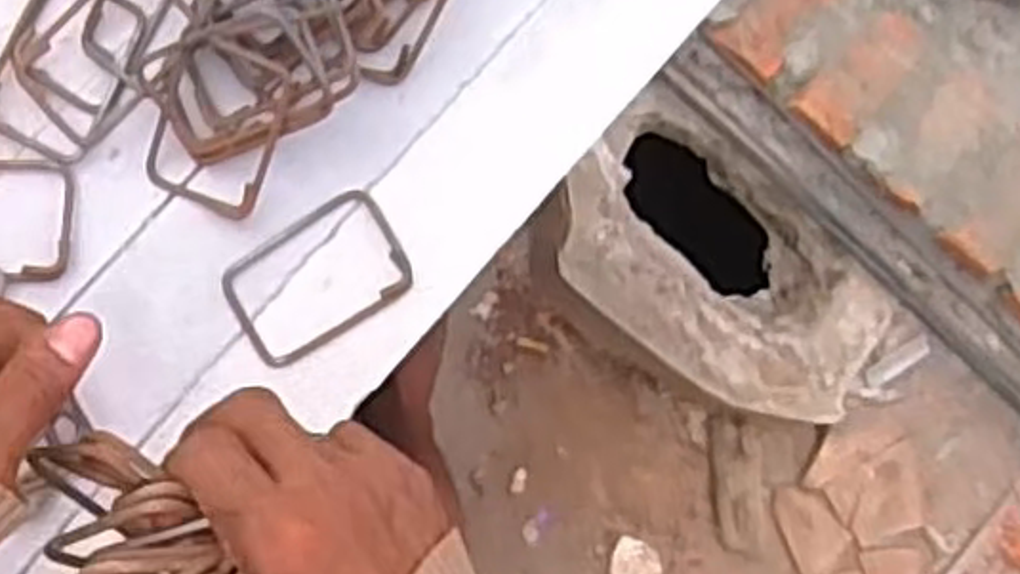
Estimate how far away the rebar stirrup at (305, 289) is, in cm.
66.6
